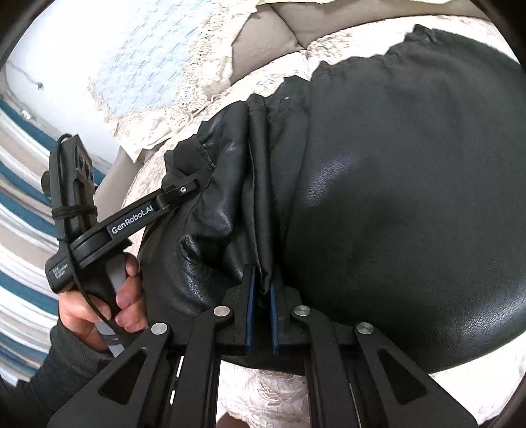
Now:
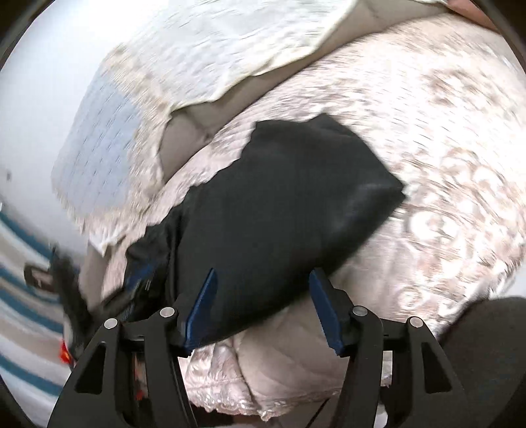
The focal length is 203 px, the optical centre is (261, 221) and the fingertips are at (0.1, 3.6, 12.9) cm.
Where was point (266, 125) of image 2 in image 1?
[435, 32]
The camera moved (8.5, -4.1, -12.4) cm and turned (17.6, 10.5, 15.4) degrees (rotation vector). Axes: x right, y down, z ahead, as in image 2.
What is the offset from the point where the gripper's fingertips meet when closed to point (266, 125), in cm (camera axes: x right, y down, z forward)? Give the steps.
Same point in image 1: (435, 32)
Lens distortion: too large to triangulate
Estimated depth ~ 26.7 cm
Right of the camera ~ 0.7 cm
Down from the camera ~ -13.5 cm
Offset = (right, down, depth) - fingertips = (0.7, -13.5, 26.7) - (0.1, 3.6, 12.9) = (0.6, -17.1, 13.8) cm
Between the fingers? no
